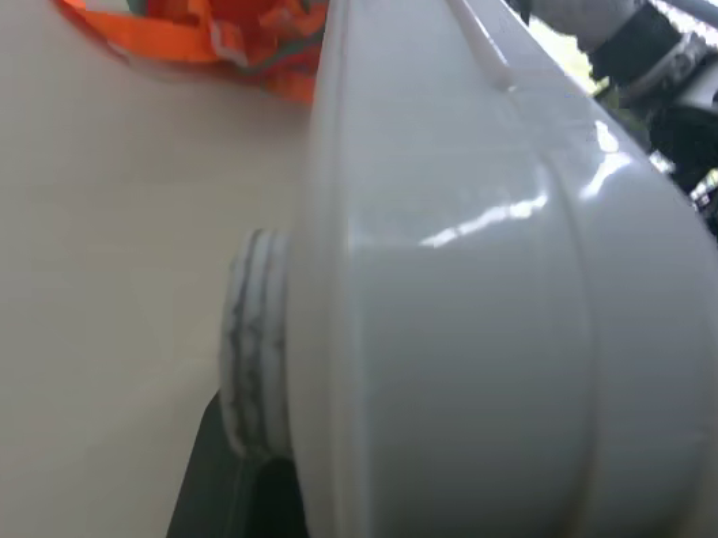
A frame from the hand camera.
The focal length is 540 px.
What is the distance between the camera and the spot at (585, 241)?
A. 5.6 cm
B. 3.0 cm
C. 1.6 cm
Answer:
A
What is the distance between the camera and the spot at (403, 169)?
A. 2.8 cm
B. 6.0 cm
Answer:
B
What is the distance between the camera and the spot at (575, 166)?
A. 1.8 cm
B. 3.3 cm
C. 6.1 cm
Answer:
C
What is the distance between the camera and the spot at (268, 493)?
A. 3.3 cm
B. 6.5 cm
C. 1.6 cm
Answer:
B
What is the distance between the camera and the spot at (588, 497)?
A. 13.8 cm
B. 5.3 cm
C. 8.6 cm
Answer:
B
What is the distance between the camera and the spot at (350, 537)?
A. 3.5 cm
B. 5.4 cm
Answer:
B
